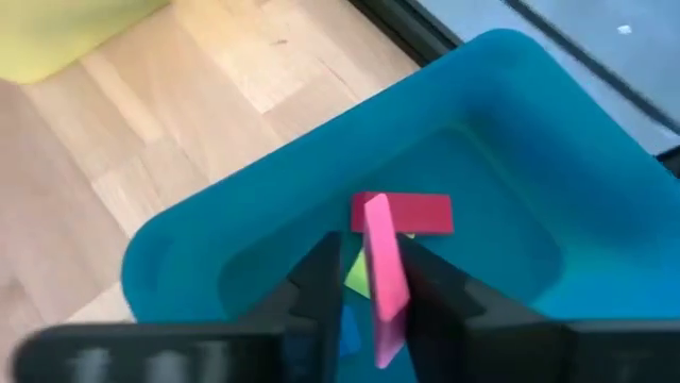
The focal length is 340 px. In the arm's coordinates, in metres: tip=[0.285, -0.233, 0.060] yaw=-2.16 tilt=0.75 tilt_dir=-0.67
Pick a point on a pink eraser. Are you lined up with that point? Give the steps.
Pink eraser: at (388, 283)
Spot straight below the gripper: (372, 248)
Offset right in the picture ≈ -0.001 m
Offset up in the picture ≈ -0.014 m
Picture right, in the arm's axes = (cos(yaw), sin(yaw)) = (cos(-2.16), sin(-2.16)) = (-0.556, -0.831)
Picture up, in the arm's axes = (-sin(yaw), cos(yaw)) = (0.831, -0.556)
Move = offset right * picture right + offset up * picture up = -0.001 * (-0.556, -0.831) + (-0.014) * (0.831, -0.556) = (-0.011, 0.009) m
Goal = tip + move = (0.285, -0.233) + (-0.011, 0.009) = (0.274, -0.224) m
Distance to move = sqrt((-0.011)^2 + 0.009^2) = 0.014 m
Lined up (within 0.02 m)? 0.014 < 0.02, so yes
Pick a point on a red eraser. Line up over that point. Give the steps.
Red eraser: at (421, 211)
Spot straight below the gripper: (372, 248)
Offset right in the picture ≈ 0.033 m
Offset up in the picture ≈ 0.029 m
Picture right, in the arm's axes = (cos(yaw), sin(yaw)) = (cos(-2.16), sin(-2.16)) = (-0.556, -0.831)
Picture up, in the arm's axes = (-sin(yaw), cos(yaw)) = (0.831, -0.556)
Move = offset right * picture right + offset up * picture up = 0.033 * (-0.556, -0.831) + 0.029 * (0.831, -0.556) = (0.006, -0.044) m
Goal = tip + move = (0.285, -0.233) + (0.006, -0.044) = (0.291, -0.277) m
Distance to move = sqrt(0.006^2 + (-0.044)^2) = 0.044 m
Lined up to begin with (within 0.02 m)? 0.044 >= 0.02, so no
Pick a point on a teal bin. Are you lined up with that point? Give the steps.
Teal bin: at (487, 132)
Spot straight below the gripper: (372, 248)
Offset right in the picture ≈ 0.077 m
Offset up in the picture ≈ 0.079 m
Picture right, in the arm's axes = (cos(yaw), sin(yaw)) = (cos(-2.16), sin(-2.16)) = (-0.556, -0.831)
Picture up, in the arm's axes = (-sin(yaw), cos(yaw)) = (0.831, -0.556)
Move = offset right * picture right + offset up * picture up = 0.077 * (-0.556, -0.831) + 0.079 * (0.831, -0.556) = (0.023, -0.108) m
Goal = tip + move = (0.285, -0.233) + (0.023, -0.108) = (0.308, -0.341) m
Distance to move = sqrt(0.023^2 + (-0.108)^2) = 0.110 m
Lined up (within 0.02 m)? 0.110 >= 0.02, so no
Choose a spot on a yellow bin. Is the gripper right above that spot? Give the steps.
Yellow bin: at (53, 30)
Spot straight below the gripper: (372, 248)
Offset right in the picture ≈ -0.159 m
Offset up in the picture ≈ 0.120 m
Picture right, in the arm's axes = (cos(yaw), sin(yaw)) = (cos(-2.16), sin(-2.16)) = (-0.556, -0.831)
Picture up, in the arm's axes = (-sin(yaw), cos(yaw)) = (0.831, -0.556)
Move = offset right * picture right + offset up * picture up = -0.159 * (-0.556, -0.831) + 0.120 * (0.831, -0.556) = (0.188, 0.065) m
Goal = tip + move = (0.285, -0.233) + (0.188, 0.065) = (0.473, -0.168) m
Distance to move = sqrt(0.188^2 + 0.065^2) = 0.199 m
Lined up (within 0.02 m)? 0.199 >= 0.02, so no
